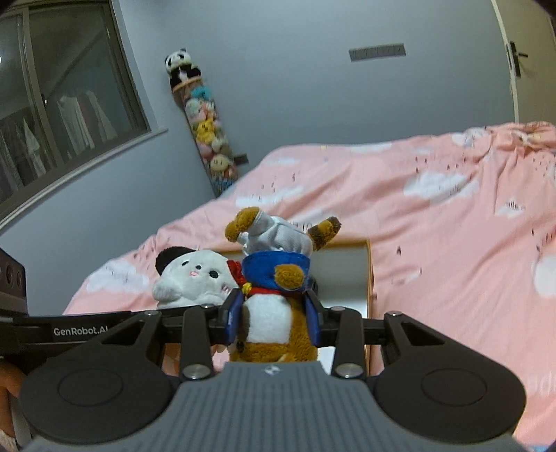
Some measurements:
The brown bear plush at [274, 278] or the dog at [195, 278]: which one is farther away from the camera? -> The dog
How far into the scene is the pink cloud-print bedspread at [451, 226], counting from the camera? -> 46.1 centimeters
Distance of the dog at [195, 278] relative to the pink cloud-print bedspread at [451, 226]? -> 51.7 centimeters
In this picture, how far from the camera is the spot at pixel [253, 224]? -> 14.8 centimeters
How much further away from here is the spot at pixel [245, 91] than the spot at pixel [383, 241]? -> 139.8 centimeters
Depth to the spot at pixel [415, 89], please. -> 146.3 centimeters
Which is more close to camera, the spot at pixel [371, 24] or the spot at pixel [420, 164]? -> The spot at pixel [420, 164]
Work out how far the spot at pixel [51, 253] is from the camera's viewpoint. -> 97.4 centimeters
